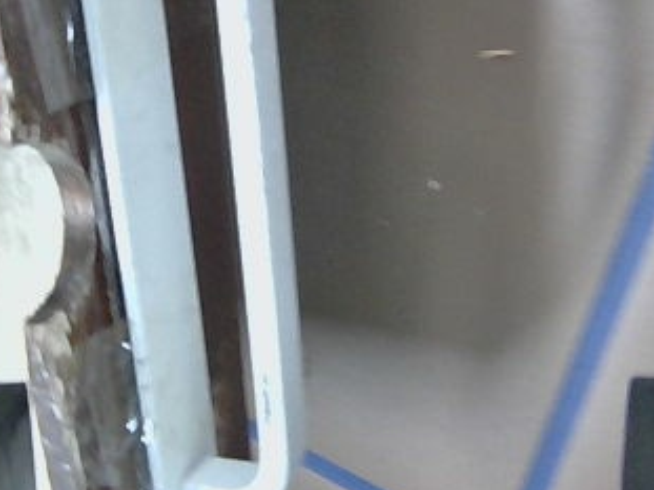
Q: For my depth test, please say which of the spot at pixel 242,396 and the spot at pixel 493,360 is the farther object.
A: Between the spot at pixel 242,396 and the spot at pixel 493,360, the greater distance from the camera belongs to the spot at pixel 493,360.
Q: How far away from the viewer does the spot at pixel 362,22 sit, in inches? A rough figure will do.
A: The camera is separated from the spot at pixel 362,22 by 13 inches.
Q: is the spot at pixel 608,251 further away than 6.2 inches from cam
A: yes
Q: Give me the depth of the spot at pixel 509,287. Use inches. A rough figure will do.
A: The spot at pixel 509,287 lies at roughly 14 inches from the camera.
